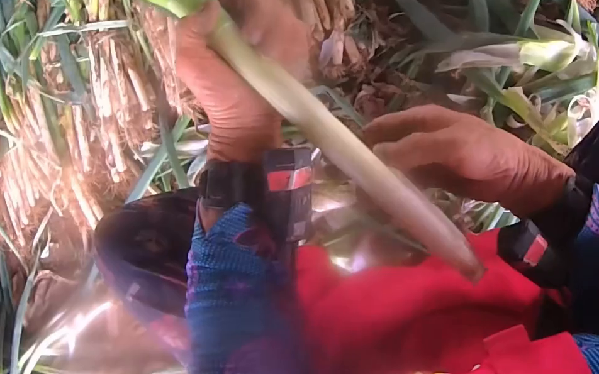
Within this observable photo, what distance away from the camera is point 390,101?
0.75 metres

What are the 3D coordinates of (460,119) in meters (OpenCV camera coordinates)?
(0.119, -0.051, 0.269)

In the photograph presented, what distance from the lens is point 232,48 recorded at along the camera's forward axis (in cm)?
26.7

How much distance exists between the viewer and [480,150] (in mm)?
248

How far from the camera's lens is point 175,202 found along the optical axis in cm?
43.4

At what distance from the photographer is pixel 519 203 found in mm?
259

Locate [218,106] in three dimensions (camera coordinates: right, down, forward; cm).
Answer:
(-5.9, -5.6, 26.9)

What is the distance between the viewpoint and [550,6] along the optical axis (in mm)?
618

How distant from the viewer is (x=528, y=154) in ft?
0.85

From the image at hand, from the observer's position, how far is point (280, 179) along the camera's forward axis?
26.2cm

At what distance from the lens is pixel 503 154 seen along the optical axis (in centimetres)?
25.1
